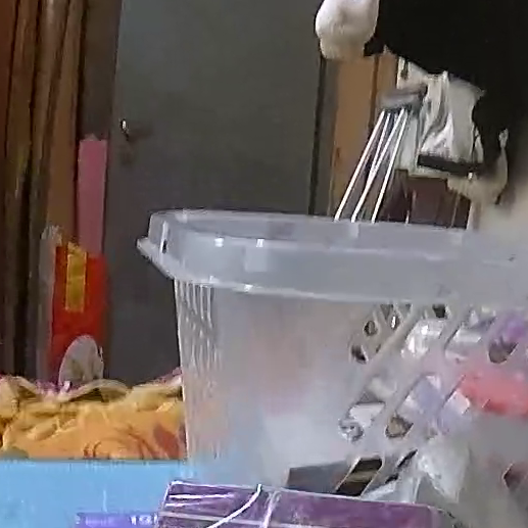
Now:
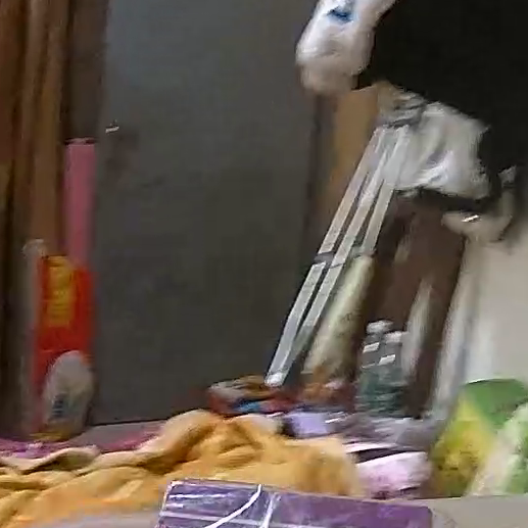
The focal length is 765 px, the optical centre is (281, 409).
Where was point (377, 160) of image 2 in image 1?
[380, 143]
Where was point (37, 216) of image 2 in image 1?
[53, 206]
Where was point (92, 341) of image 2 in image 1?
[104, 326]
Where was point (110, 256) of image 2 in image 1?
[122, 247]
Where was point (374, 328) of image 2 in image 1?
hidden
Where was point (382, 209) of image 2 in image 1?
[386, 187]
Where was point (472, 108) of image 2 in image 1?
[469, 75]
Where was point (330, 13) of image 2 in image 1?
out of view
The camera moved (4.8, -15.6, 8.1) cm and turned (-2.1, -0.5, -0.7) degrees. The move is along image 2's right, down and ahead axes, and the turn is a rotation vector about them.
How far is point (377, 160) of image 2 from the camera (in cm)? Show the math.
Match in image 1: (380, 143)
Lens distortion: too large to triangulate
Depth by eye ≈ 177.3 cm
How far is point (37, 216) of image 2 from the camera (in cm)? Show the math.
Match in image 1: (53, 206)
Lens distortion: too large to triangulate
Depth by eye ≈ 235.9 cm
